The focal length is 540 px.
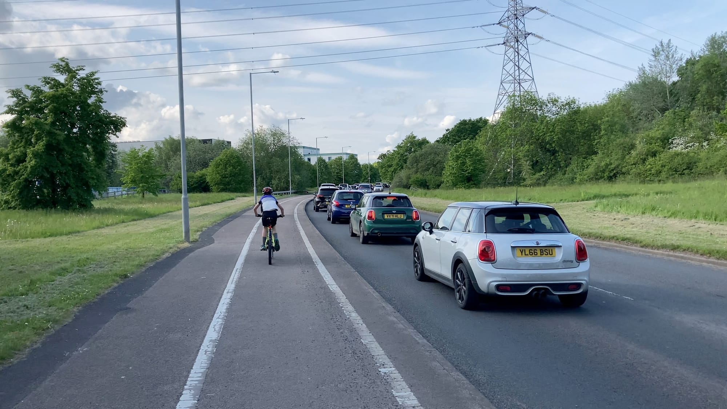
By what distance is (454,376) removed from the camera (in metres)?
4.55

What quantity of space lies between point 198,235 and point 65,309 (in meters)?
11.4

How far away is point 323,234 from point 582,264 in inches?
500

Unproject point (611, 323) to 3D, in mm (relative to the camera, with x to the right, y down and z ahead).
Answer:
(2986, 1435, 6445)

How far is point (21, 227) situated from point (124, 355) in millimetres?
18402

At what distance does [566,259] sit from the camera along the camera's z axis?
689 cm

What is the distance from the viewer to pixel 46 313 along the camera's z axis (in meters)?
6.88

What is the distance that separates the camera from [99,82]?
32250 mm

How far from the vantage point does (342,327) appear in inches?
248

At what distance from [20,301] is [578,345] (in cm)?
736

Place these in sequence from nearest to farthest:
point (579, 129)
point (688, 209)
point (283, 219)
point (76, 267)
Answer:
point (76, 267)
point (688, 209)
point (283, 219)
point (579, 129)

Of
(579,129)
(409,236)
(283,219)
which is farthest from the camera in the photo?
(579,129)

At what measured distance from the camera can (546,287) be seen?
681 cm

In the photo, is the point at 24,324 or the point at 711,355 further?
the point at 24,324

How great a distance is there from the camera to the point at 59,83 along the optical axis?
1220 inches

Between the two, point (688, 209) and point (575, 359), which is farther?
point (688, 209)

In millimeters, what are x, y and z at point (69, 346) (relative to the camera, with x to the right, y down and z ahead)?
(-3075, 1483, 5602)

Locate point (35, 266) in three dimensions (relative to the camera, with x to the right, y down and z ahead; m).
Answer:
(-6.78, 1.28, 11.05)

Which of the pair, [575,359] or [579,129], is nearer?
[575,359]

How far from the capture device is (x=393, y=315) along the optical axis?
22.5 feet

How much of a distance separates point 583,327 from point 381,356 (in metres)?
2.66

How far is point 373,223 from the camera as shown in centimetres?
1528

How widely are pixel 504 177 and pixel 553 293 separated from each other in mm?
59708
